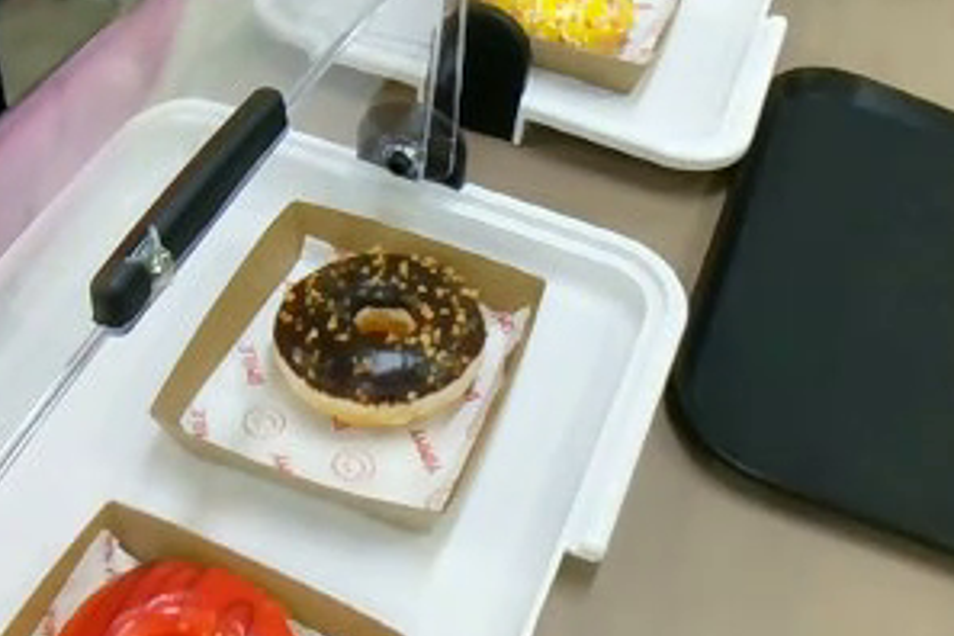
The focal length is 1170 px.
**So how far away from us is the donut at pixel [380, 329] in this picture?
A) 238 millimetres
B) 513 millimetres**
B)

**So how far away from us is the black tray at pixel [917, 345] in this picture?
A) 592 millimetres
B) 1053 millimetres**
A)

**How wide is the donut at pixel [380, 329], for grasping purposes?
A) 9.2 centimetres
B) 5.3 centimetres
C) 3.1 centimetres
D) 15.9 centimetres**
A)

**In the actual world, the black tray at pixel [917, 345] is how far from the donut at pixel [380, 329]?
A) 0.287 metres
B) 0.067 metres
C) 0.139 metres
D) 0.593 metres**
A)

